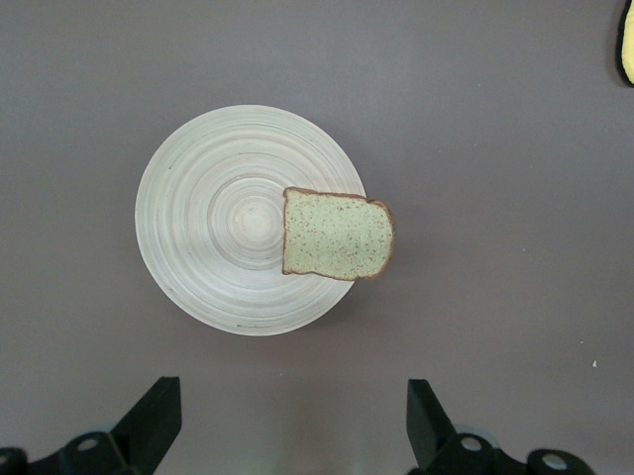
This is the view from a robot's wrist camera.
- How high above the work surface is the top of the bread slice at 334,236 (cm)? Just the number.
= 6.8
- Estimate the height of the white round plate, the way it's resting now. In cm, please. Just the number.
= 3.8
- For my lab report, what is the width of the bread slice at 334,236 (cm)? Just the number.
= 14.1
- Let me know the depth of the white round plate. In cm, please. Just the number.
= 50.8
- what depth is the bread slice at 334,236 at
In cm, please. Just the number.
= 48.4
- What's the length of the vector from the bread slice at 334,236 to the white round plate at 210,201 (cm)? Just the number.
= 17.1
